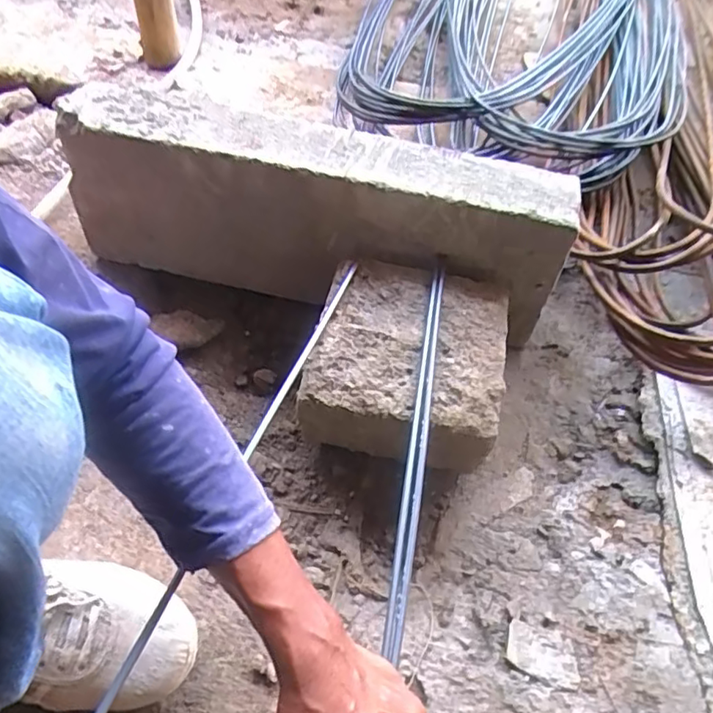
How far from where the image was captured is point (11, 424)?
0.158 m

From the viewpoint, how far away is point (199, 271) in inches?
29.38

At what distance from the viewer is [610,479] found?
64.3 cm

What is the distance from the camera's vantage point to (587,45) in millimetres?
1109

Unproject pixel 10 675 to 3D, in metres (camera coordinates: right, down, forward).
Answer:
(-0.161, 0.149, 0.268)

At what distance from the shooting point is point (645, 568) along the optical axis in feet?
1.875

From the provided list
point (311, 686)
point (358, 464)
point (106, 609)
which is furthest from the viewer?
point (358, 464)

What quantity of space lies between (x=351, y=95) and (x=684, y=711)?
915 mm

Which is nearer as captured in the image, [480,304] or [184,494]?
[184,494]

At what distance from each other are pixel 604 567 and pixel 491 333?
0.260m

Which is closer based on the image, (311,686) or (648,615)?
(311,686)

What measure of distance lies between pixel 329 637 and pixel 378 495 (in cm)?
25.6

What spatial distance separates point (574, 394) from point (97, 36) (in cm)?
110.9

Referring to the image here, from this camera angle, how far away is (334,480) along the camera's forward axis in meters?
0.648

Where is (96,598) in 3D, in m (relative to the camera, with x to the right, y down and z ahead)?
(-0.210, 0.195, 0.466)

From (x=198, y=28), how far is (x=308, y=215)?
783mm

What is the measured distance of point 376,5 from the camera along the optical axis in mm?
1367

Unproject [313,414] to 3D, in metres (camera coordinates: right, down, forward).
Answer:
(-0.044, 0.060, 0.589)

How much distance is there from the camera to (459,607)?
22.43 inches

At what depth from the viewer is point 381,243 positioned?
0.660 meters

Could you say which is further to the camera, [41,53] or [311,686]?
[41,53]

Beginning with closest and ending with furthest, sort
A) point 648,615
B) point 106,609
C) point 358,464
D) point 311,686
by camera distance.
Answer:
point 311,686, point 106,609, point 648,615, point 358,464

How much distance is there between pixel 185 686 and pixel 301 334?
0.403 m
